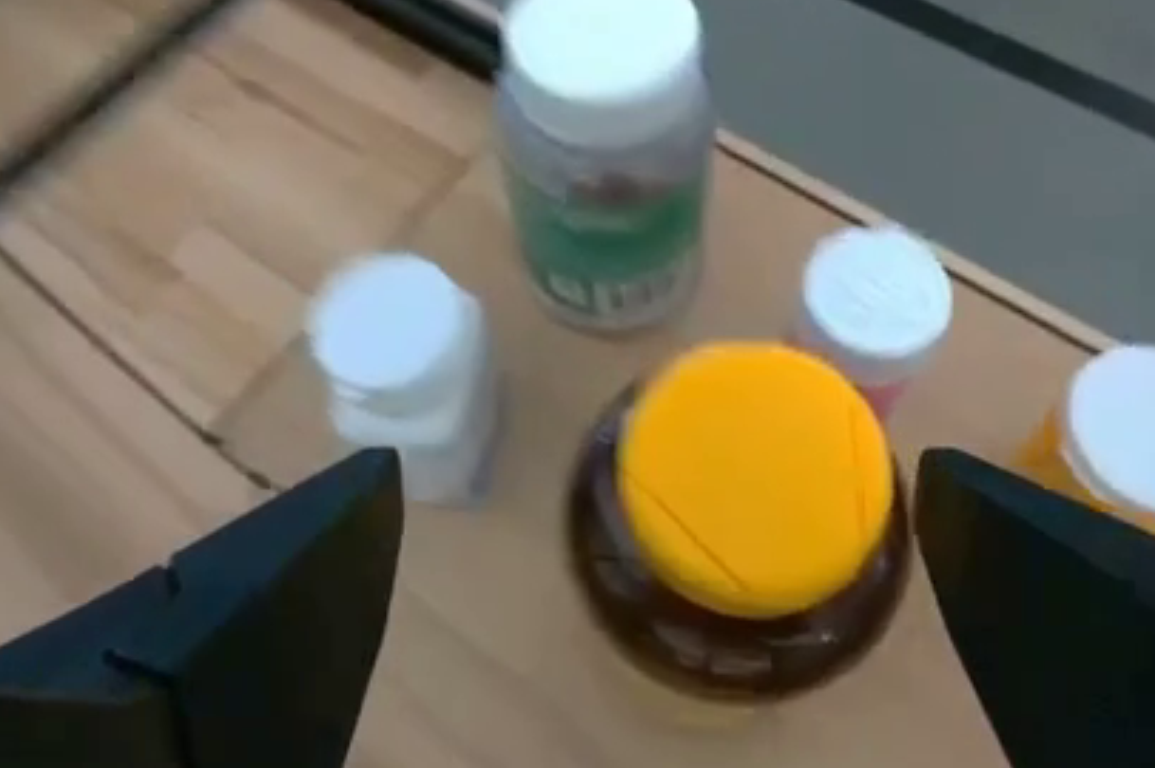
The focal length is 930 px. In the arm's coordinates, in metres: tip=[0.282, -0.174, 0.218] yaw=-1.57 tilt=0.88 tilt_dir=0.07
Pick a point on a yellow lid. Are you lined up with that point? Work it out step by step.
Yellow lid: pixel (755, 490)
Going straight down, the gripper lands at: (669, 589)
Error right in the picture ≈ 0.014 m
Error up in the picture ≈ 0.014 m
Picture right, in the arm's axes = (cos(yaw), sin(yaw)) = (cos(-1.57), sin(-1.57)) = (0.001, -1.000)
Picture up, in the arm's axes = (-sin(yaw), cos(yaw)) = (1.000, 0.001)
Move = error right × picture right + error up × picture up = 0.014 × (0.001, -1.000) + 0.014 × (1.000, 0.001) = (0.014, -0.014) m
Goal = tip + move = (0.282, -0.174) + (0.014, -0.014) = (0.296, -0.188) m
Length of the move = √(0.014² + (-0.014)²) = 0.01980 m
Lined up (within 0.02 m)? 0.01980 < 0.02, so yes
